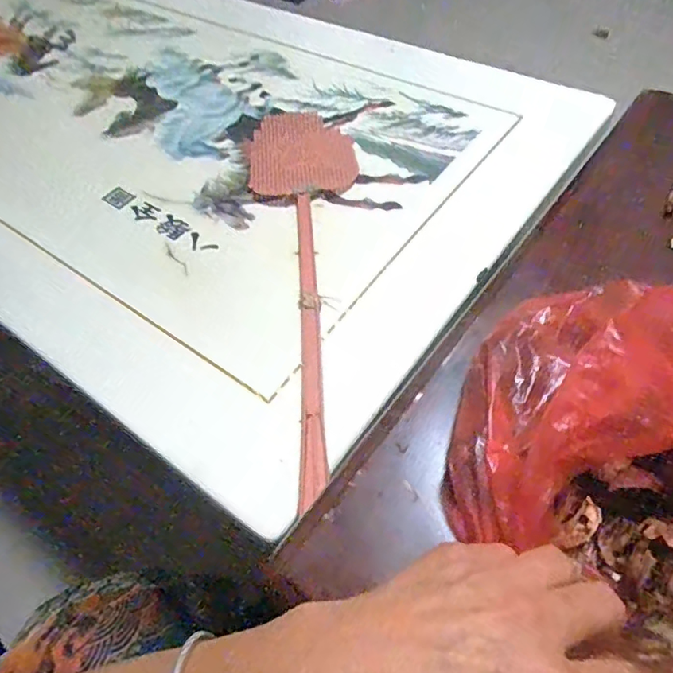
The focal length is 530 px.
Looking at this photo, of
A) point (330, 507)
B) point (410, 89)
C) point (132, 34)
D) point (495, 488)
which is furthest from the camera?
point (132, 34)

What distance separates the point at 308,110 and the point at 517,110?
25.5 cm

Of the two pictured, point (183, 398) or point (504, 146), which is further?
point (504, 146)

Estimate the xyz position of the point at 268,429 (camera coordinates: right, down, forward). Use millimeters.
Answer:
(-57, 79, 446)

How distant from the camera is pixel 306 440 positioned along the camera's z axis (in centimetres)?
40.6

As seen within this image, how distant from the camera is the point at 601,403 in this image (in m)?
0.257

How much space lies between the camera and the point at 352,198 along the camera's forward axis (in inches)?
22.37

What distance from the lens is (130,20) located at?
2.815 ft

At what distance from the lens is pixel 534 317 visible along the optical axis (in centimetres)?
33.9

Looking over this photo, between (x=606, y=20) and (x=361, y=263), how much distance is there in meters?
1.527

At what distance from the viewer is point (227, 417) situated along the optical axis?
1.399ft

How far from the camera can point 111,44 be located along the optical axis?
81.6cm

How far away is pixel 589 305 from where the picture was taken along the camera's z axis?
34.3cm

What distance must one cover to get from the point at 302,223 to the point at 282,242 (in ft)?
0.102

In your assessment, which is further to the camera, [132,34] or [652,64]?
[652,64]

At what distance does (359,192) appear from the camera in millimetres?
572

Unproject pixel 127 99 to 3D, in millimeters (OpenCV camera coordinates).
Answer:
(-280, -317, 711)

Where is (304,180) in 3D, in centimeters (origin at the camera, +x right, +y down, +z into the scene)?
(-3.5, -17.2, 58.3)

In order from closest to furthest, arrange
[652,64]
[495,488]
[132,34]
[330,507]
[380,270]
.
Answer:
[495,488], [330,507], [380,270], [132,34], [652,64]

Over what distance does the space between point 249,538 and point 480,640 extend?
0.209m

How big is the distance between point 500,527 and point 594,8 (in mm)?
1791

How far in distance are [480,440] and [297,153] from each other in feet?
1.436

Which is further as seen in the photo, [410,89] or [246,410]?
[410,89]
